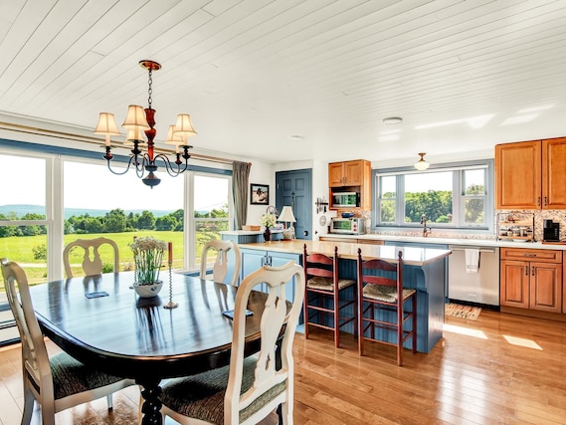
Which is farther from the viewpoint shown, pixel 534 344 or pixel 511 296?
pixel 511 296

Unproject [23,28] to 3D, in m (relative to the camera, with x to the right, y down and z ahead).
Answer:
(-1.40, -0.99, 1.80)

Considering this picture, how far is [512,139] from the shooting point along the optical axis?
4438 mm

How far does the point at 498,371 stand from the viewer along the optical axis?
2731 mm

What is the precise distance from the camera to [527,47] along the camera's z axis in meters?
1.93

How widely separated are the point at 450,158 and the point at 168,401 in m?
5.48

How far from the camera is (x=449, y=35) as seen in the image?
1812 millimetres

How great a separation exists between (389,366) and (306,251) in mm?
1306

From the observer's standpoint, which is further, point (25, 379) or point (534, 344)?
point (534, 344)

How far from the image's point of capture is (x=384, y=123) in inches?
143

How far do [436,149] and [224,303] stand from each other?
4377 millimetres

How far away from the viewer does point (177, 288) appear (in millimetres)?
2459

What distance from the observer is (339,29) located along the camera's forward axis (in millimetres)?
1754

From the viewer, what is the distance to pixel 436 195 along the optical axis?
5.75 m

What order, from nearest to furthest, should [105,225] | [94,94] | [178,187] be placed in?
[94,94]
[105,225]
[178,187]

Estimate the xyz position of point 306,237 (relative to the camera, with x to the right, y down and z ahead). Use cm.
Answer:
(45, 47, 628)

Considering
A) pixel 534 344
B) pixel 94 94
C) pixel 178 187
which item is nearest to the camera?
pixel 94 94

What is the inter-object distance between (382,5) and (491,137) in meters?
3.59

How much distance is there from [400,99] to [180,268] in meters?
3.89

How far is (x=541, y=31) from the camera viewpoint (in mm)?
1758

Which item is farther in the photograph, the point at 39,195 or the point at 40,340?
the point at 39,195

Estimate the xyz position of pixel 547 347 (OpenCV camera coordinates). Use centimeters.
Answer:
(260, 133, 323)

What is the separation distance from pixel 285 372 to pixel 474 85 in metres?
2.45
